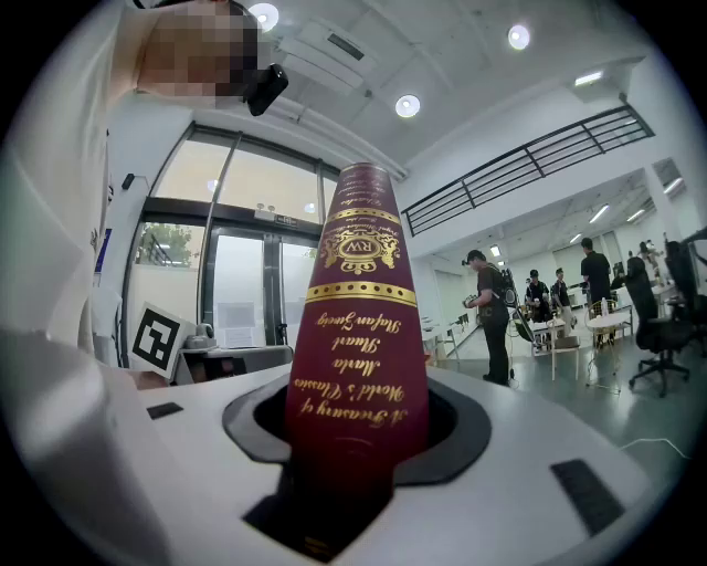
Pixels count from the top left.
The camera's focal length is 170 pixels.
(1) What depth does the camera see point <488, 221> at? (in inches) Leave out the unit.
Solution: 100.0
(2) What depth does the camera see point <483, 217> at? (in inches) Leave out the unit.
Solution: 103.1
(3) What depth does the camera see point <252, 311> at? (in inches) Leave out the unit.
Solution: 72.6
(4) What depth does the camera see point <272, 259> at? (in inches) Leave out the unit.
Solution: 84.1
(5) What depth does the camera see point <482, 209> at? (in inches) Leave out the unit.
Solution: 103.3
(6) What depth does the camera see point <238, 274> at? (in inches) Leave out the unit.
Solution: 71.5
